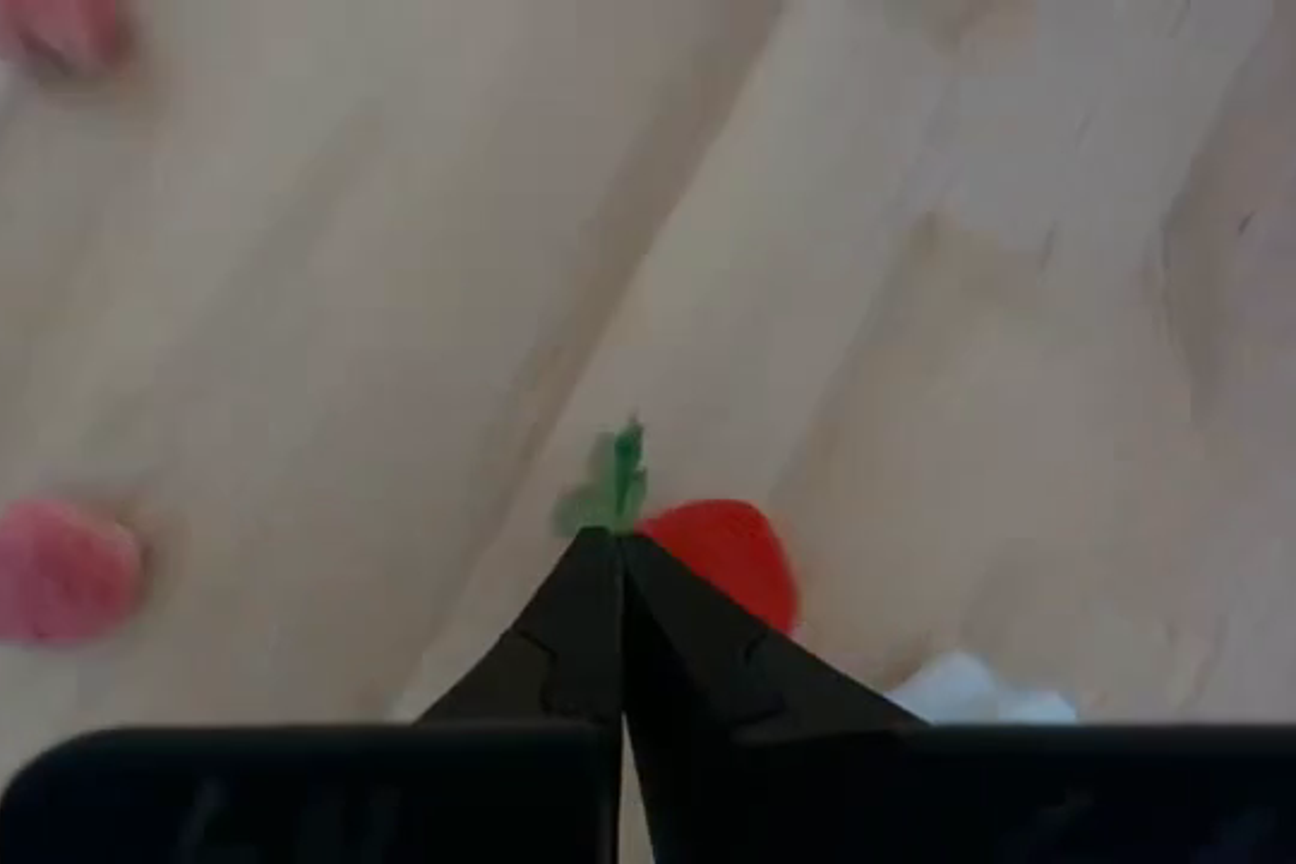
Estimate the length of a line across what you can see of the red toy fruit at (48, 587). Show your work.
Real size ≈ 2.8 cm
Endpoints: (48, 500), (48, 644)
Size in the image = 644 - 500 = 144 px
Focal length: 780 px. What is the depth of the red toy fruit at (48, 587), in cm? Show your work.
Depth = focal length · real size / size in the image = 780 · 2.8 / 144 = 15.2 cm
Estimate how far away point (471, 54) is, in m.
0.171
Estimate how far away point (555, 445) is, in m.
0.164
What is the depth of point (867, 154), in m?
0.171
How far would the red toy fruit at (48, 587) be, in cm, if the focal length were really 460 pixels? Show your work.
Depth = focal length · real size / size in the image = 460 · 2.8 / 144 = 8.9 cm
